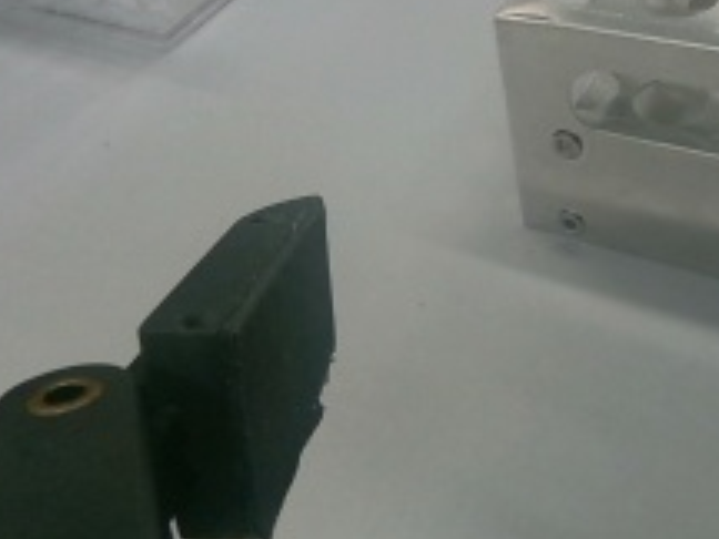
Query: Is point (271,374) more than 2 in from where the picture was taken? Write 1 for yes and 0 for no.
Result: 1
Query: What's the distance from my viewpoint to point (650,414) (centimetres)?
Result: 17.0
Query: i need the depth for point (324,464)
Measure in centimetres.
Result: 18.8
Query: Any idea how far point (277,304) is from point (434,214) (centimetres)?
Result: 15.3
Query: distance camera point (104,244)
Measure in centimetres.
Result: 26.4
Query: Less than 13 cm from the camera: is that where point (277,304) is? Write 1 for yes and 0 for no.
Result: 1
